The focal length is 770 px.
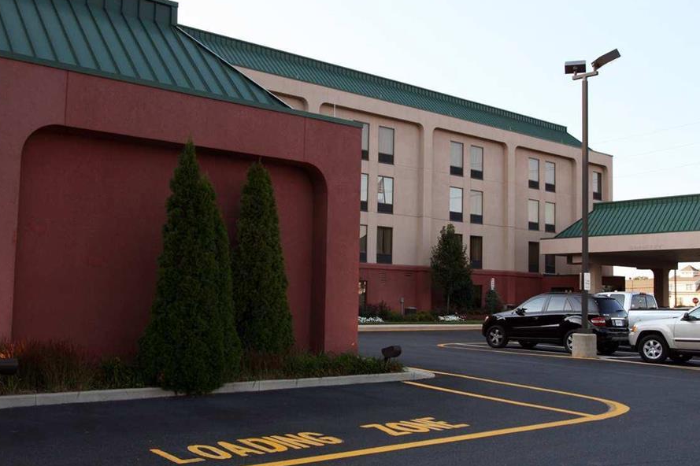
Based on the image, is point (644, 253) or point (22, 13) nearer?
point (22, 13)

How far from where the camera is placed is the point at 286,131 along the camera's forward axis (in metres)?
14.9

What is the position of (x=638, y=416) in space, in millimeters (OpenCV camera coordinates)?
(4135, 2638, 10941)

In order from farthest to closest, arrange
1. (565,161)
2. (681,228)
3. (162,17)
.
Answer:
(565,161) → (681,228) → (162,17)

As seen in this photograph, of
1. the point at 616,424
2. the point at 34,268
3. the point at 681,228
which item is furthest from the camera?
the point at 681,228

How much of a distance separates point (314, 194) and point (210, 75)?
3.12 meters

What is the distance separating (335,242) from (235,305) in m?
2.66

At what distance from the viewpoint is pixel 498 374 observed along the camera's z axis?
16.2 m

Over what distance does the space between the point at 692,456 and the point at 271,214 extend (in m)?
8.25

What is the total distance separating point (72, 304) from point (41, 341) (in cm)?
77

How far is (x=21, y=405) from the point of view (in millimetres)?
10489

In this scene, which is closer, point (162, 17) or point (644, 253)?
point (162, 17)

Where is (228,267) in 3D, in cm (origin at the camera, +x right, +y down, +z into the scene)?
(-203, 57, 1292)

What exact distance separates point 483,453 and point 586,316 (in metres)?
13.6

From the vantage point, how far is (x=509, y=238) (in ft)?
168

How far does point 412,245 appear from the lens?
4621cm

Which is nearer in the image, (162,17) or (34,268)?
(34,268)

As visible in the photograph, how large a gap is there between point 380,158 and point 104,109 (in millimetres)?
32687

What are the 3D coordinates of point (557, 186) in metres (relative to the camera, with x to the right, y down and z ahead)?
(15.02, -3.33, 55.27)

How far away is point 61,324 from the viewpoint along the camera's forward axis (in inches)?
492

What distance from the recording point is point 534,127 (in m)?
56.5

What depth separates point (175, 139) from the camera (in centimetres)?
1341

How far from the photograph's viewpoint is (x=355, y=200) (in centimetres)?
1578
